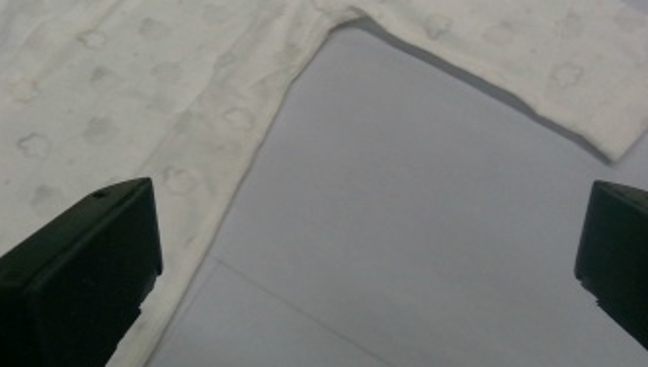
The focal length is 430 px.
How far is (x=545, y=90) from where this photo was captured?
20.8 cm

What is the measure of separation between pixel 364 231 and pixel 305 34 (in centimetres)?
11.5

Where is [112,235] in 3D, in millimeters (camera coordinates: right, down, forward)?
(-36, 9, 74)

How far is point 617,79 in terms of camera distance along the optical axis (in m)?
0.207

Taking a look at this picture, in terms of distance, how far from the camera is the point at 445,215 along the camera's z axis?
18.8 centimetres

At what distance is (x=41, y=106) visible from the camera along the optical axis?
22.2cm

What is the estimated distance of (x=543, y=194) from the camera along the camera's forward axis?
0.188 m

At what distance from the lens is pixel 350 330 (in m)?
0.172

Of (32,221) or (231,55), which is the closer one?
(32,221)

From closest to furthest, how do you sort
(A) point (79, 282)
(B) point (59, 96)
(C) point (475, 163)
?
(A) point (79, 282), (C) point (475, 163), (B) point (59, 96)

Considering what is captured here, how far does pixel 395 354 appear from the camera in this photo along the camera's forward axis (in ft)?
0.550

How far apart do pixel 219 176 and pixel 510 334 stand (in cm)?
14.2

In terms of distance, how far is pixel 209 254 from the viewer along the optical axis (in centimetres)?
18.8

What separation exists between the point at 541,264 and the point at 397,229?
0.200 feet

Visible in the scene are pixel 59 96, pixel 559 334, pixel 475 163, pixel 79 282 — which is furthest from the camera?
pixel 59 96

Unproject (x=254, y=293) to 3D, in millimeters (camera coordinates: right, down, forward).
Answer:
(-29, 46, 181)

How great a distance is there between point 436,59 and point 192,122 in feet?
0.427

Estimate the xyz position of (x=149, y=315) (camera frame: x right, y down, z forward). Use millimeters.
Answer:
(-72, 55, 178)

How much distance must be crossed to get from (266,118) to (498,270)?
0.419 ft

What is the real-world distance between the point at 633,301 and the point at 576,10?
0.204 meters

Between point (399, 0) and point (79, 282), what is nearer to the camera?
point (79, 282)

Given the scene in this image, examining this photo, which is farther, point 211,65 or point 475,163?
point 211,65

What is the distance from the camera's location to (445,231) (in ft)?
0.607
